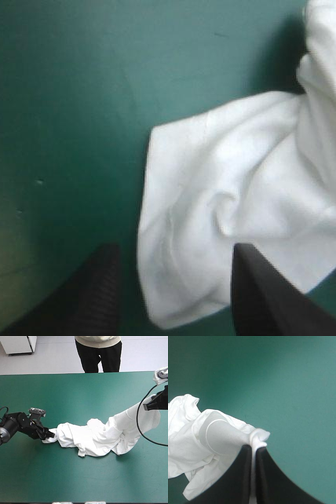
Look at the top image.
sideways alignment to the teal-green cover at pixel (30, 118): Left 5.1 centimeters
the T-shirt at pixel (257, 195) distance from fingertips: 3.7 centimeters
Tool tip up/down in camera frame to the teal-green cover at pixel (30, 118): Up
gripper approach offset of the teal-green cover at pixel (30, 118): 3.0 centimeters
